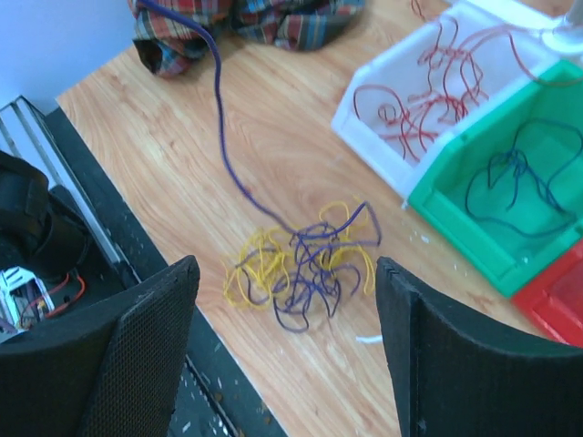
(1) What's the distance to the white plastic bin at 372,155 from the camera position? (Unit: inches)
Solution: 15.3
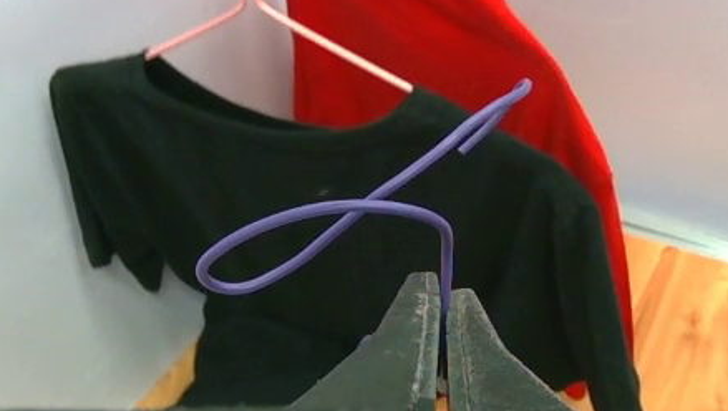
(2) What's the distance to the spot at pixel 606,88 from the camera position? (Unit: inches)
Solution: 33.1
